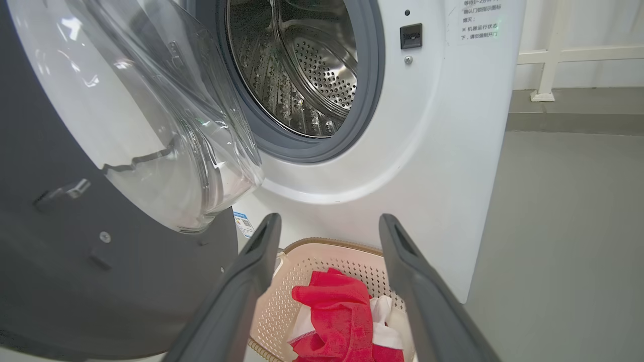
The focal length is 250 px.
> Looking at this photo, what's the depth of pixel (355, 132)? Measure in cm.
Pixel (355, 132) sits about 36.2 cm away.
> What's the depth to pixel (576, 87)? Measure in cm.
Pixel (576, 87) sits about 90.4 cm away.
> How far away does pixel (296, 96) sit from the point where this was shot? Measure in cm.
It's roughly 70.6 cm from the lens.
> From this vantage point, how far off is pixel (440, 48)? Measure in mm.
It's 248 mm away.
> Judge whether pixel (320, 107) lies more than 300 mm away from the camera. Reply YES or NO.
YES
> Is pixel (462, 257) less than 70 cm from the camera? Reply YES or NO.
YES
